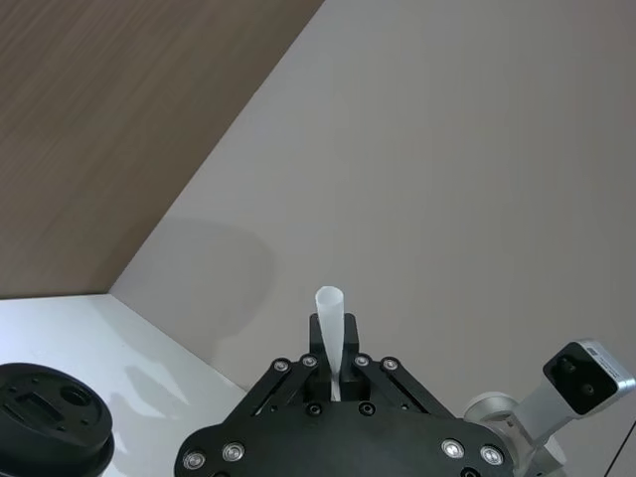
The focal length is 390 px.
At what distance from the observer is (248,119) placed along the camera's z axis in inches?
30.97

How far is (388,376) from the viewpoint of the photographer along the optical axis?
0.152 meters

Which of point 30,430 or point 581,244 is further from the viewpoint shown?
point 581,244

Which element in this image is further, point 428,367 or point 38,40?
point 428,367

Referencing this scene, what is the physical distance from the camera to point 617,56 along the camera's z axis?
2.368 feet

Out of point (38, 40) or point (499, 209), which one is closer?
point (38, 40)

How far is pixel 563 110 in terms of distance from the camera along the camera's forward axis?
731 mm

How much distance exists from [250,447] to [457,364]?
72.2cm

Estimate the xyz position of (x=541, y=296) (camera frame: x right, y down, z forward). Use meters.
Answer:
(0.428, 0.107, 0.742)

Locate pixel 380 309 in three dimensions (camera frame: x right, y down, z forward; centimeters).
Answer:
(12.5, 13.7, 77.7)

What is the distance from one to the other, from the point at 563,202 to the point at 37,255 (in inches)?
34.28

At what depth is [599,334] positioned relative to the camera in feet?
2.378

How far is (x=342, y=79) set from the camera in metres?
0.774

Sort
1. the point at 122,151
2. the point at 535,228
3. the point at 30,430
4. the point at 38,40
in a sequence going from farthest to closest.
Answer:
the point at 535,228, the point at 122,151, the point at 38,40, the point at 30,430

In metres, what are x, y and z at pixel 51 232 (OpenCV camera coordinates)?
(-0.349, -0.011, 0.509)

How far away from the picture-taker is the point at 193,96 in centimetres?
61.0

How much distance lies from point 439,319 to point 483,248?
0.161 m

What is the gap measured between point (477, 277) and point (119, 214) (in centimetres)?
65.3

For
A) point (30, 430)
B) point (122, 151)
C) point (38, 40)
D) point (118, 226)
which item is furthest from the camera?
point (118, 226)

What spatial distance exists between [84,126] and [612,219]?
871mm

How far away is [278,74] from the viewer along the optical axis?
78.5cm

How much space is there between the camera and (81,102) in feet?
1.380

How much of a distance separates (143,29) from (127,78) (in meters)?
0.059
